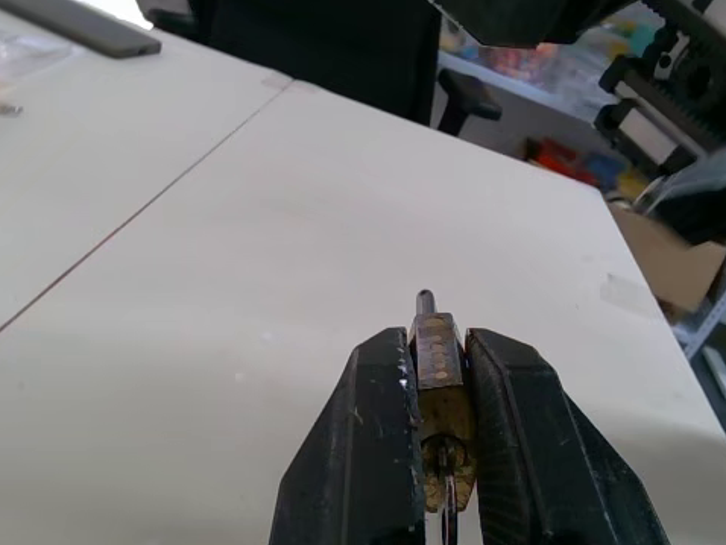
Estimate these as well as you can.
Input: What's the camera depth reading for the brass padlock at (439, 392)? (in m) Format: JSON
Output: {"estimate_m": 0.085}
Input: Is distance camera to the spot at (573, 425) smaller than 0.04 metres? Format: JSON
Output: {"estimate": false}
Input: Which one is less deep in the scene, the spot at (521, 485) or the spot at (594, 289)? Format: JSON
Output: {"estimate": "spot at (521, 485)"}
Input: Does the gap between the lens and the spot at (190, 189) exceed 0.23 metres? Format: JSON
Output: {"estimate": true}
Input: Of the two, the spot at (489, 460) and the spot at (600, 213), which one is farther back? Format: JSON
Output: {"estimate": "spot at (600, 213)"}
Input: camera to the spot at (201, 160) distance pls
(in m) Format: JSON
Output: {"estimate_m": 0.457}
